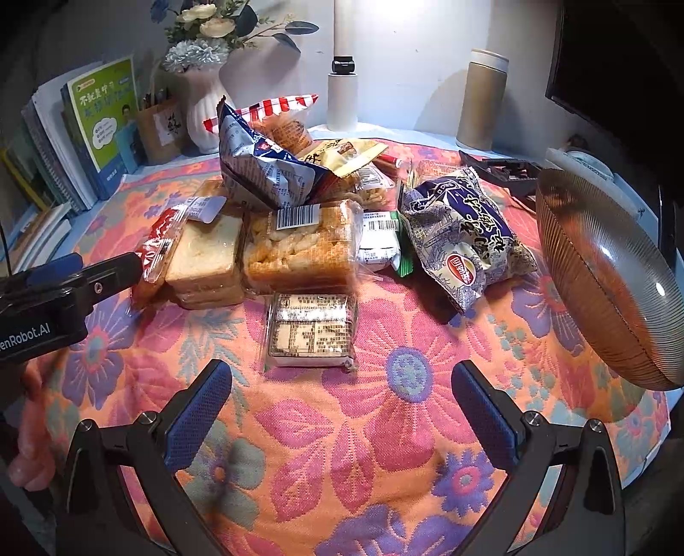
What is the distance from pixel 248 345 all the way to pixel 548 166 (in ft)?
1.683

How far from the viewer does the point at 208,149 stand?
14.85 inches

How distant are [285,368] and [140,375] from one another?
112 millimetres

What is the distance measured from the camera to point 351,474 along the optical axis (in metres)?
0.114

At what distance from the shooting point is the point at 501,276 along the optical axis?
0.175m

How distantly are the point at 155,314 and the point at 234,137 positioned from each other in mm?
148

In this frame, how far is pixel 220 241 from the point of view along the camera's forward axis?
174 mm

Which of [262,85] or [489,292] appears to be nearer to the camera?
[489,292]

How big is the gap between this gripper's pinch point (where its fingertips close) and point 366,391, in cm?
3.4

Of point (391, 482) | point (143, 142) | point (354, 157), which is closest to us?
point (391, 482)

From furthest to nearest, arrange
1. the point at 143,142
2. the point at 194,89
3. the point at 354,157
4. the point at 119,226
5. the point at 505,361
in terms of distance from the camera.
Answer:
the point at 143,142 → the point at 194,89 → the point at 119,226 → the point at 354,157 → the point at 505,361

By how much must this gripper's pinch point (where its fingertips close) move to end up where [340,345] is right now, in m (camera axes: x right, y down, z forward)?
(-0.001, -0.003, 0.016)

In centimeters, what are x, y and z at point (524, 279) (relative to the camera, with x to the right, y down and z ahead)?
(16.6, -0.5, 19.3)

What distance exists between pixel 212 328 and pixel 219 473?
100mm

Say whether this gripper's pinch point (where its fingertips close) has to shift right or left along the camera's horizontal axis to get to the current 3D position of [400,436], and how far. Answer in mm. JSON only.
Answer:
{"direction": "right", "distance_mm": 33}

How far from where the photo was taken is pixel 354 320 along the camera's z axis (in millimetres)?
160

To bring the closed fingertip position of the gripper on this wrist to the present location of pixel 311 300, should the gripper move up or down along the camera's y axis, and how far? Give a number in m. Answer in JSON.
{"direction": "up", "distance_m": 0.027}

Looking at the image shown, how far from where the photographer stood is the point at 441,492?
0.342ft

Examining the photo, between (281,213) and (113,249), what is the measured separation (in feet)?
0.755

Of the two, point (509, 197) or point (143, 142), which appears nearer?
point (509, 197)

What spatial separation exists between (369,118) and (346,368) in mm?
459

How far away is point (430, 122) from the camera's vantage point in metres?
0.420

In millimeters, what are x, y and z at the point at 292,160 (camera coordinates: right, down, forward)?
(-30, -79, 151)

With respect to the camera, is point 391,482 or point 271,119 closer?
point 391,482

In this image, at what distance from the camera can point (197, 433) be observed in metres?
0.074

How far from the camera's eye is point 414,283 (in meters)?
0.195

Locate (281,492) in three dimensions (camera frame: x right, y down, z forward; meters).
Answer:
(-0.031, 0.111, 0.106)
